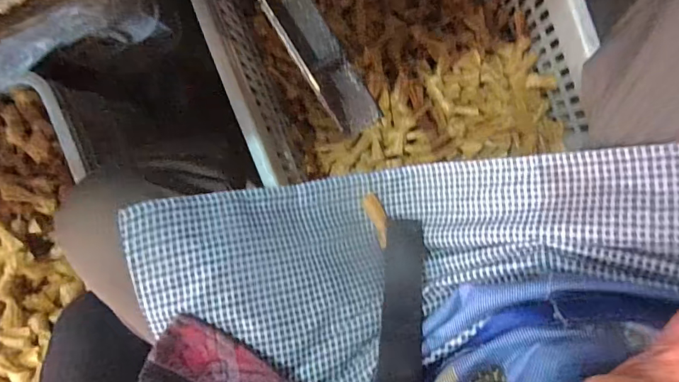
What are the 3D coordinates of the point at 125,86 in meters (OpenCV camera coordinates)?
(-0.325, -0.158, 0.675)

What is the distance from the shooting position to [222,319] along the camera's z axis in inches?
13.54

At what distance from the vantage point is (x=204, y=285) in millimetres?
345

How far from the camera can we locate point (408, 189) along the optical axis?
41.3 cm

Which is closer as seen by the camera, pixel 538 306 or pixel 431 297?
pixel 538 306

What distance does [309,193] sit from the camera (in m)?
0.406

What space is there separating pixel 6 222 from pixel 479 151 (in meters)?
0.538

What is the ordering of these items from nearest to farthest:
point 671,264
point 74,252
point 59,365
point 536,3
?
point 671,264 < point 74,252 < point 59,365 < point 536,3

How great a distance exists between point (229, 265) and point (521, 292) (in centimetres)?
21.9

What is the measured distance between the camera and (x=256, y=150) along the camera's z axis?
1.607ft

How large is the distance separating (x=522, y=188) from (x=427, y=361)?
157 mm

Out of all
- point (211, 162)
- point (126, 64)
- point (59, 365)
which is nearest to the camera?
point (59, 365)

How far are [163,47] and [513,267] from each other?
60.7 centimetres

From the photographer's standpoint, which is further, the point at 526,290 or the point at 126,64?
the point at 126,64

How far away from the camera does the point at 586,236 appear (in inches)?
12.73

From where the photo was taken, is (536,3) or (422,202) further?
(536,3)

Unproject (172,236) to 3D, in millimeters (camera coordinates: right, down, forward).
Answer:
(-128, 34, 341)

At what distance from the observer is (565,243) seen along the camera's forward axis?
0.327m

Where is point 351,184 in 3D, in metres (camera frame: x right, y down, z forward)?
(0.012, -0.006, 0.419)

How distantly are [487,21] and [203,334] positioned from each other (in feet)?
1.693

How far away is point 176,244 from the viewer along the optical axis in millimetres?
341

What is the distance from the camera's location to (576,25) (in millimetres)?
452

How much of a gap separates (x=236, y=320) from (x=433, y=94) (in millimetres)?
352
